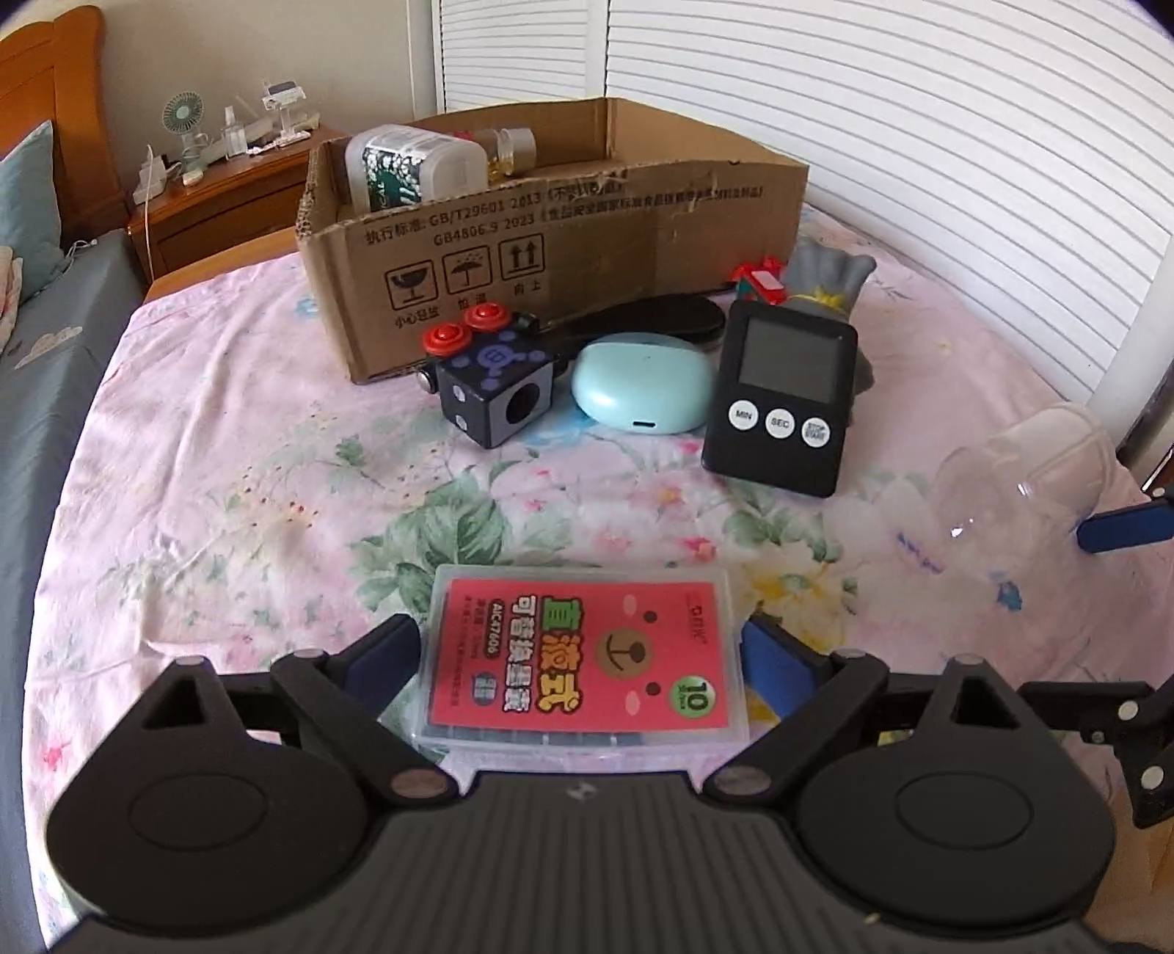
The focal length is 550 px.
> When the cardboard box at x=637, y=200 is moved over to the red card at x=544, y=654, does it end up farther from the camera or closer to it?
closer
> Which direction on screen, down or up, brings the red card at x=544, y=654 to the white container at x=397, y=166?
up
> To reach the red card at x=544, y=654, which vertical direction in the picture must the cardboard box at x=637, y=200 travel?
down
